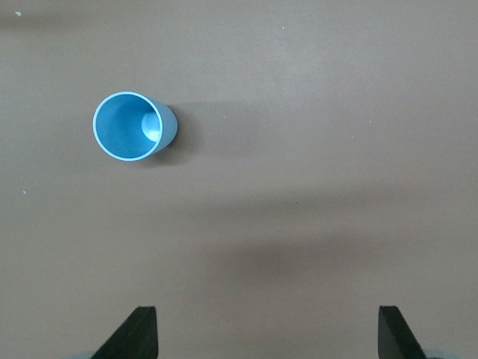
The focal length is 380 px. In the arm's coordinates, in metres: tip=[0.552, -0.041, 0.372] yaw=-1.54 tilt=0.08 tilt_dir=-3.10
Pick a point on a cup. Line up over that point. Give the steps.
Cup: at (133, 124)
Where the gripper would land: (285, 172)
Error right in the picture: about -0.205 m
Error up in the picture: about 0.074 m
Picture right, in the arm's axes = (cos(yaw), sin(yaw)) = (cos(-1.54), sin(-1.54)) = (0.031, -1.000)
Picture up, in the arm's axes = (-sin(yaw), cos(yaw)) = (1.000, 0.031)
Move = error right * picture right + error up * picture up = -0.205 * (0.031, -1.000) + 0.074 * (1.000, 0.031) = (0.068, 0.207) m
Goal = tip + move = (0.552, -0.041) + (0.068, 0.207) = (0.620, 0.166) m
Length of the move = sqrt(0.068^2 + 0.207^2) = 0.218 m
Lined up to begin with (within 0.02 m)? 0.218 >= 0.02, so no
